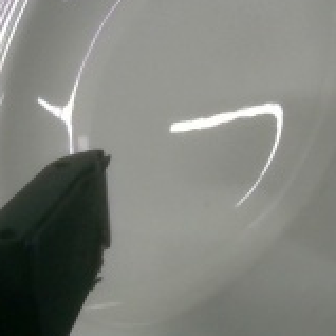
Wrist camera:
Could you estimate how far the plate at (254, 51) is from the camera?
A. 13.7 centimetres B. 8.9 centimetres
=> A.
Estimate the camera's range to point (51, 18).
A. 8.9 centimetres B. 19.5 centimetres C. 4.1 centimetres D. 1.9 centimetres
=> B.
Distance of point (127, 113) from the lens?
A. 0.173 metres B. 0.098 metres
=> A.
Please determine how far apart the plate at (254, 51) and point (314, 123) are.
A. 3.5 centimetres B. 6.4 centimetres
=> A.
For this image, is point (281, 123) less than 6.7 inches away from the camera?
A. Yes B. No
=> A.
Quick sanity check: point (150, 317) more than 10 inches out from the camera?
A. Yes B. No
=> B.
